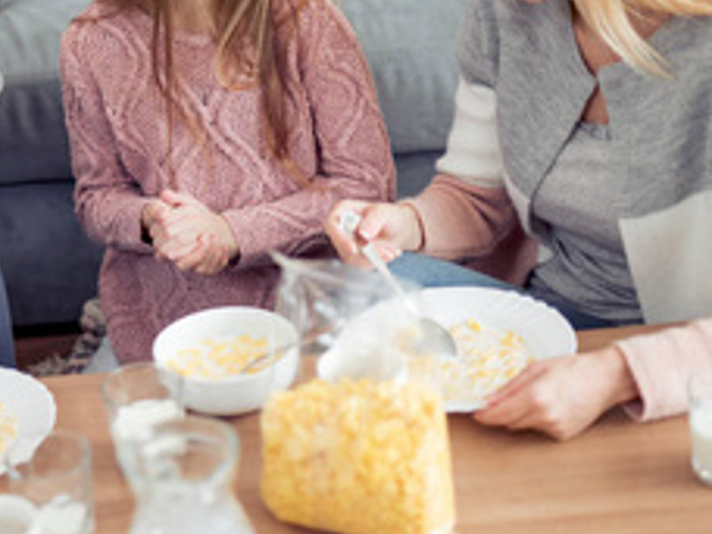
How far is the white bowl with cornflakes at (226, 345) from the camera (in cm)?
151.5
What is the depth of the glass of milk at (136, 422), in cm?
140.6
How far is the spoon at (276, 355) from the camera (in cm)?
149.4
